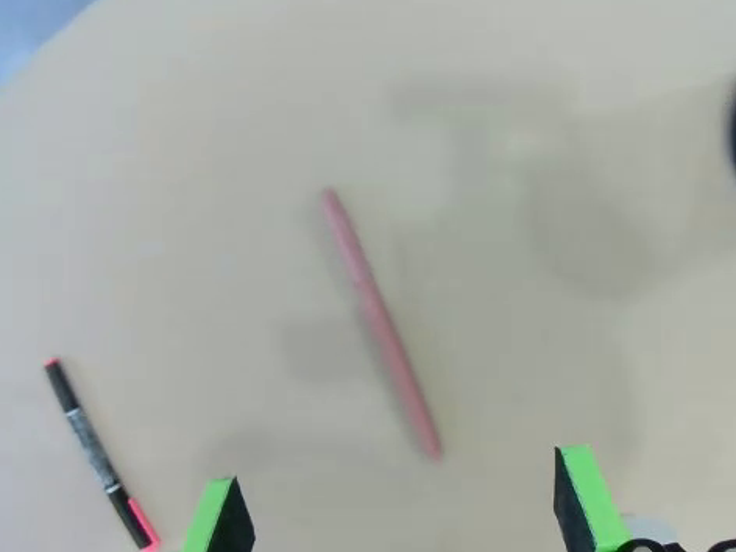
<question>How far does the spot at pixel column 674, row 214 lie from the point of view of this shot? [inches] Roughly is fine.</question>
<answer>10</answer>
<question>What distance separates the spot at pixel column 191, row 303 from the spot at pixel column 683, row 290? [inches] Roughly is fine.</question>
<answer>10</answer>
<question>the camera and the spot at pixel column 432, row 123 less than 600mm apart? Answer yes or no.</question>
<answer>Yes</answer>
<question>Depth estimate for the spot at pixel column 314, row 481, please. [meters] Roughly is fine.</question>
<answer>0.29</answer>
